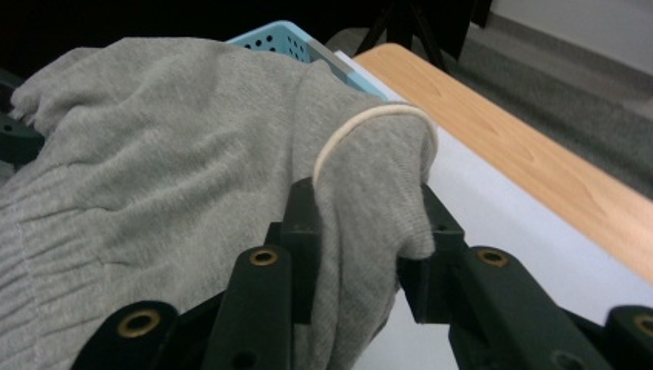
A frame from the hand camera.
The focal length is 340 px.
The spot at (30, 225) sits 12 cm from the camera.
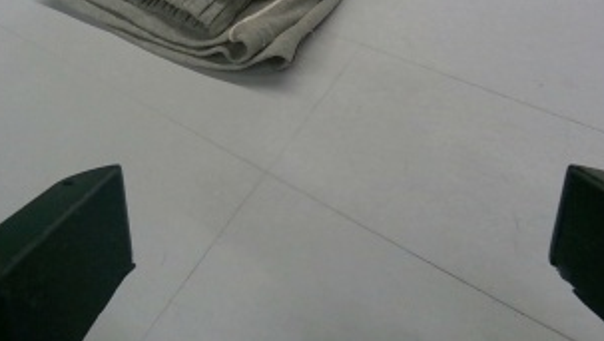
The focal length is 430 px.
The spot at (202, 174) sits 22 cm from the camera.
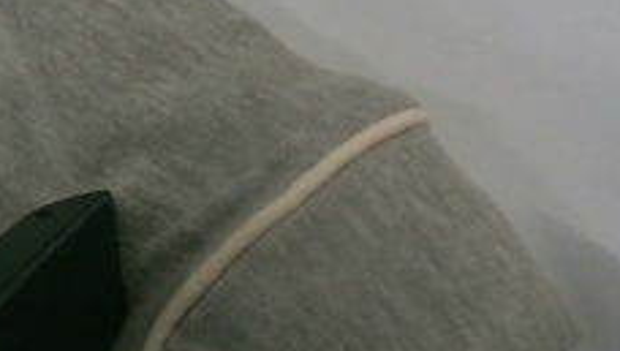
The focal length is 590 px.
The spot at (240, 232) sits 8 cm from the camera.
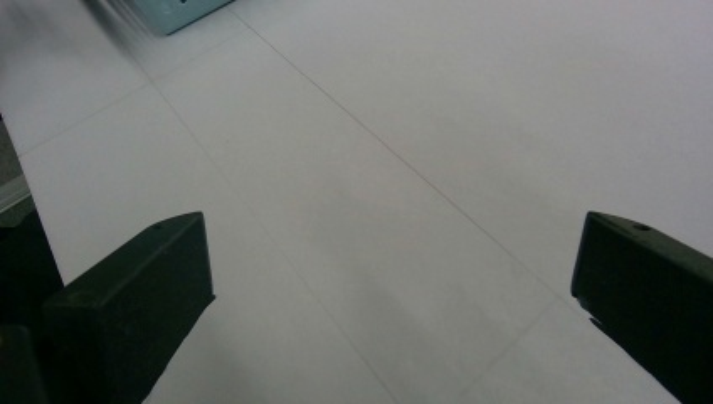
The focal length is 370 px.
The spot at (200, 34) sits 31 cm from the camera.
